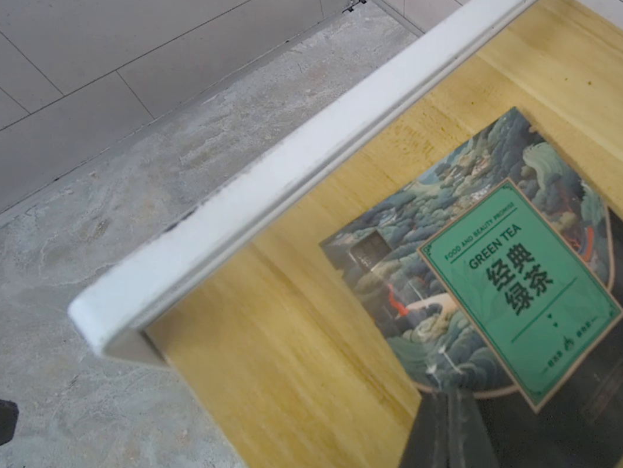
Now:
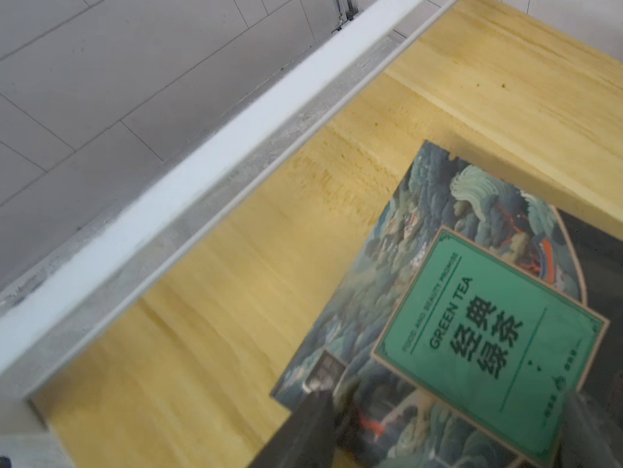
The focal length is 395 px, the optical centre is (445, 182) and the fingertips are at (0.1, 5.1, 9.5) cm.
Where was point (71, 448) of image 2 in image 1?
[192, 382]
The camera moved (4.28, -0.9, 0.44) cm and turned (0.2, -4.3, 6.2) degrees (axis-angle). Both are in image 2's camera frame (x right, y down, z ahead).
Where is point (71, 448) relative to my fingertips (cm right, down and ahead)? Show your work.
In image 1: (192, 382)
Lens distortion: small
Without the rotation = (192, 382) rotated by (-0.2, 4.3, -6.2) degrees = (253, 399)
Shift in x = 253 − 71 = 182 px
Pixels from centre = 253 − 445 = -192 px
Depth = (focal length × move right − pixels from centre × move ahead) ÷ shift = (395 × 4.28 − (-192) × 0.44) ÷ 182 = (1690.6 − (-84.48)) ÷ 182 = 1775.08 ÷ 182 = 9.8 cm
Right of the camera ≈ -9.4 cm
Down from the camera ≈ 6.1 cm
From the fingertips = (right, down, depth) − fingertips = (-9.4, 6.1, 9.8) − (0.1, 5.1, 9.5) = (-9.5, 1.0, 0.3) cm
Between the fingers? no
